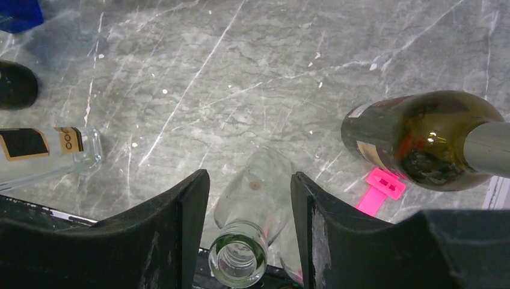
**Tell me the sideways distance I'd have to cover to line up with the olive-green wine bottle seen at column 18, row 80. Use m. Number only. Count left as positive.**
0.343

**remaining TCP advance to the olive-green wine bottle seen at column 18, row 80? Use m. Number only.**
0.226

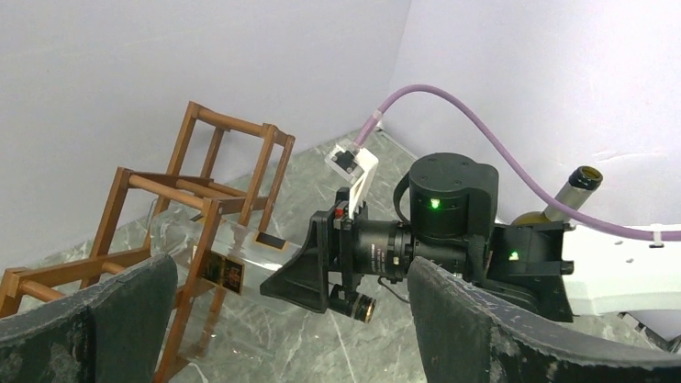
**Tell me the sideways distance I'd have to cover to line up with the bottle seen at column 585, row 179. Use m. Number only. Use signs: + is left.**
-0.305

**remaining TCP advance to the bottle seen at column 585, row 179? Use m. Number only.**
0.220

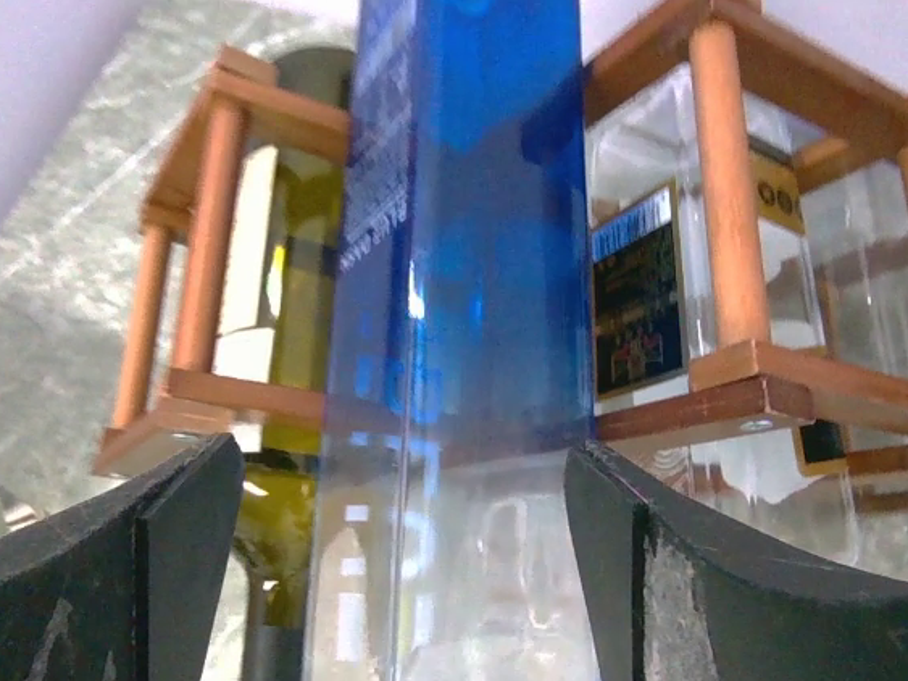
**Tell me the sideways distance I'd have to cover to line up with the wine rack seen at column 762, row 386. Use m. Number only. Count left as positive.**
-0.082

**remaining TCP advance to the wine rack seen at column 762, row 386? Use m. Number only.**
0.019

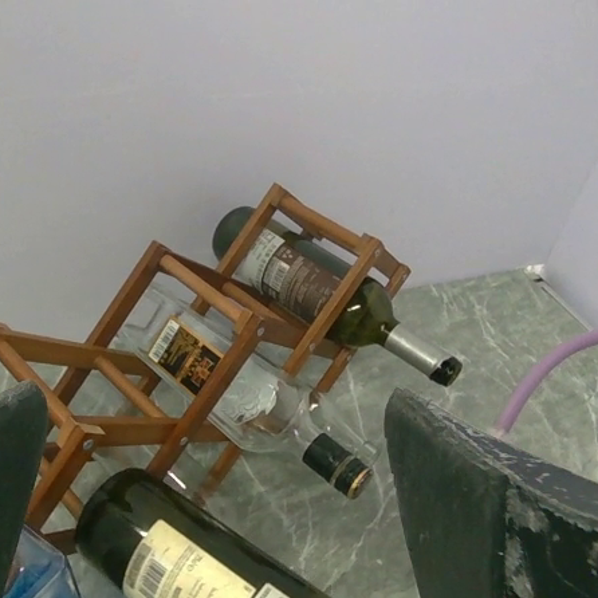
**remaining TCP advance to the wine bottle seen at column 221, row 595? Use m. Number only.**
0.009

